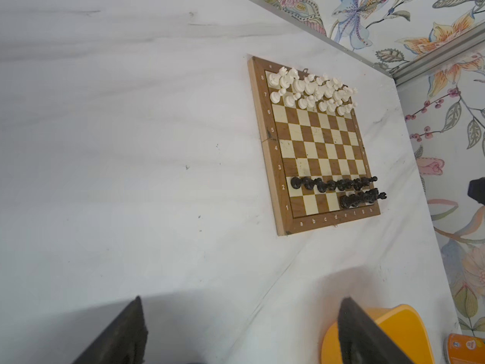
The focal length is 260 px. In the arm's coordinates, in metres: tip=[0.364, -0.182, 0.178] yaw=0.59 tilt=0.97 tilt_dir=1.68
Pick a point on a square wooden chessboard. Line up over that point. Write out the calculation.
Square wooden chessboard: pixel (311, 140)
Going straight down, the gripper lands at: (131, 291)
Offset right in the picture ≈ 0.234 m
Offset up in the picture ≈ 0.191 m
Picture right, in the arm's axes = (cos(yaw), sin(yaw)) = (cos(0.59), sin(0.59)) = (0.831, 0.556)
Picture up, in the arm's axes = (-sin(yaw), cos(yaw)) = (-0.556, 0.831)
Move = offset right × picture right + offset up × picture up = 0.234 × (0.831, 0.556) + 0.191 × (-0.556, 0.831) = (0.088, 0.289) m
New position = tip + move = (0.364, -0.182) + (0.088, 0.289) = (0.452, 0.107) m
Length of the move = √(0.088² + 0.289²) = 0.302 m
Already lined up (within 0.02 m)? 0.302 ≥ 0.02, so no
